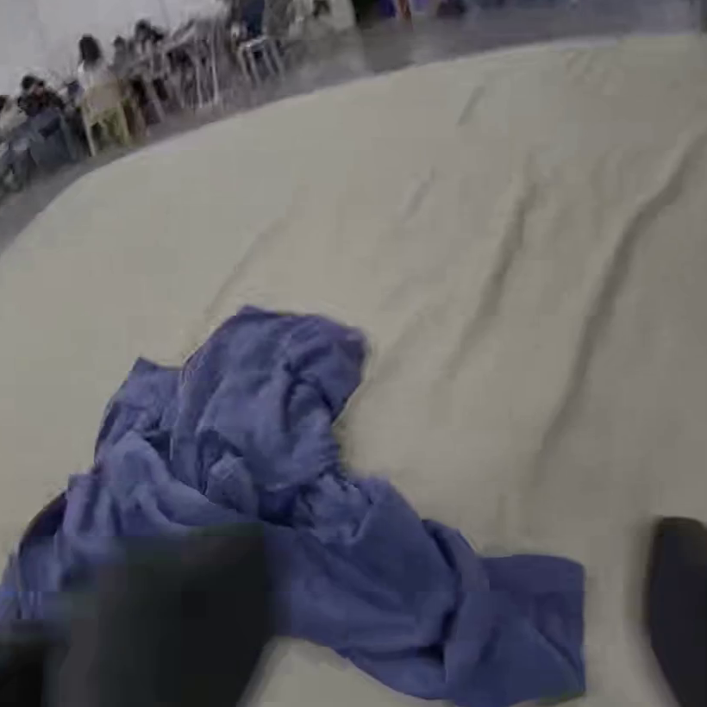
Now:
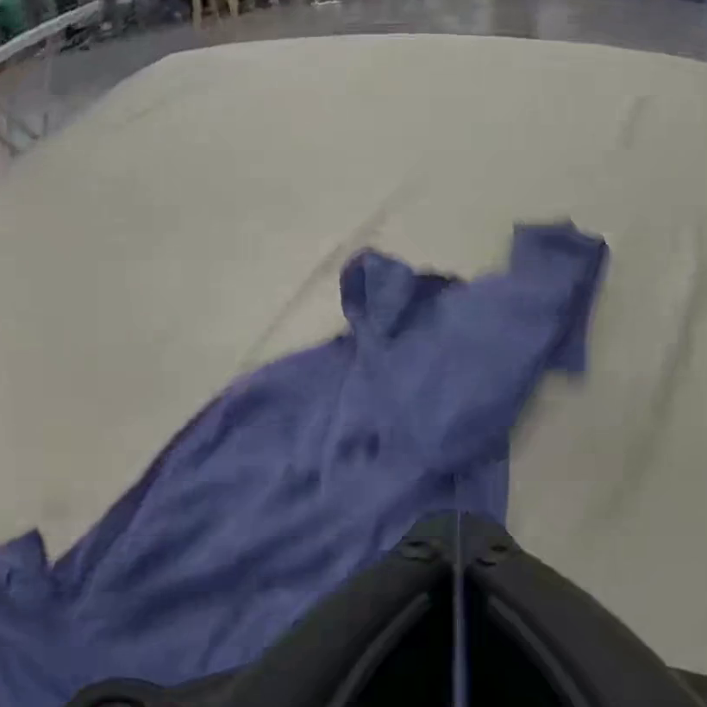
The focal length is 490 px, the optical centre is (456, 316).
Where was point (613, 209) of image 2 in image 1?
[457, 168]
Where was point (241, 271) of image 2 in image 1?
[183, 294]
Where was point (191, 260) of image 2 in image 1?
[143, 301]
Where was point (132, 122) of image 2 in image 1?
[66, 233]
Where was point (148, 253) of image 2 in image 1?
[108, 309]
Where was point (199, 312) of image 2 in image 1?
[157, 329]
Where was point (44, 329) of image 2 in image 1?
[35, 387]
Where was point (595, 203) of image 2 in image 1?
[443, 169]
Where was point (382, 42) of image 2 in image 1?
[261, 113]
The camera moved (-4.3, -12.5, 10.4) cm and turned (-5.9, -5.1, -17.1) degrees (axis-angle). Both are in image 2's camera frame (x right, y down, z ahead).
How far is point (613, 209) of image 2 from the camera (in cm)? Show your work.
In image 1: (457, 168)
Lens distortion: too large to triangulate
Depth by eye ≈ 48.6 cm
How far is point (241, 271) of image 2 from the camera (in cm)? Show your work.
In image 1: (183, 294)
Lens distortion: too large to triangulate
Depth by eye ≈ 43.7 cm
